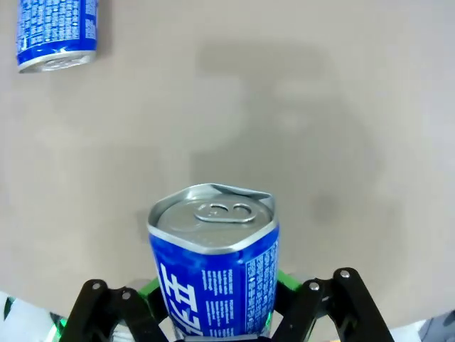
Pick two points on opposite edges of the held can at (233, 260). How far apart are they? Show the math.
Real span ≈ 4.8 cm
Edges: (155, 262), (278, 260)
Span in the image = √((278 - 155)² + (262 - 260)²) = 123 px
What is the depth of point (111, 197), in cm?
17.5
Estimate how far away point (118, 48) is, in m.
0.138
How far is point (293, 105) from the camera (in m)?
0.150
